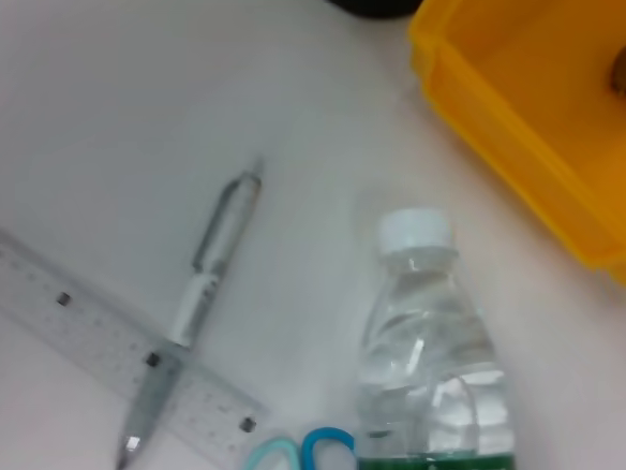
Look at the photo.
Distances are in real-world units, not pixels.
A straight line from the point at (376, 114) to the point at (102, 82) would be 13.6 centimetres long.
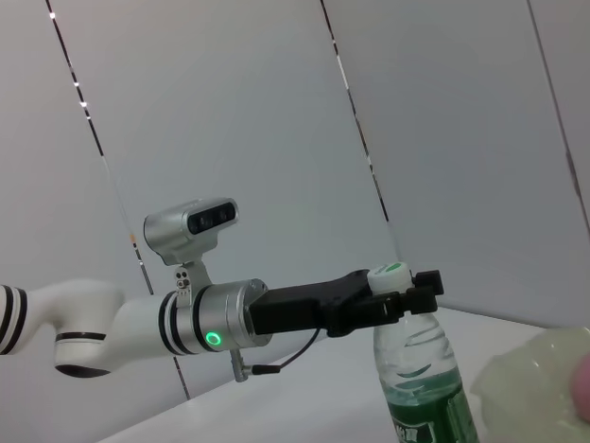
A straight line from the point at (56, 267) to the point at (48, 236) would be 4.6 centimetres long.
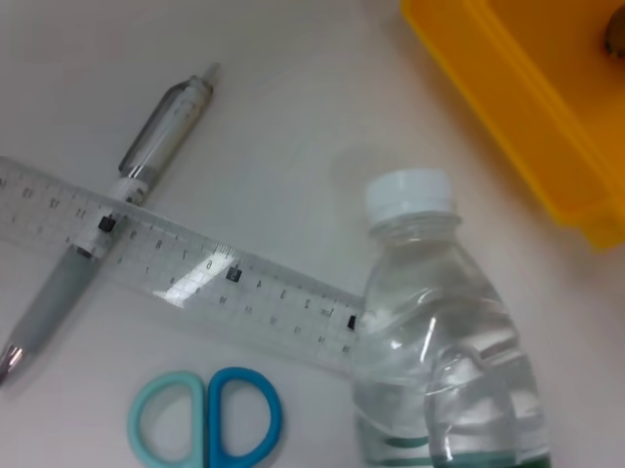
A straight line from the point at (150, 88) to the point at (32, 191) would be 6.2 centimetres long.
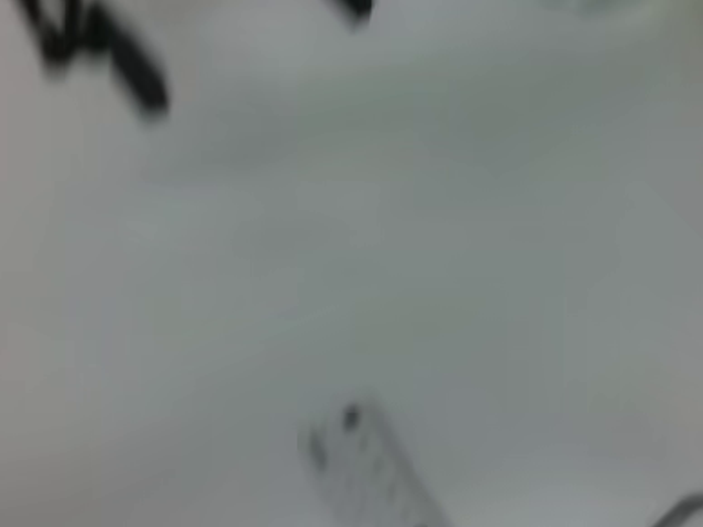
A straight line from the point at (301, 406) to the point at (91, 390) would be 7.3 centimetres long.
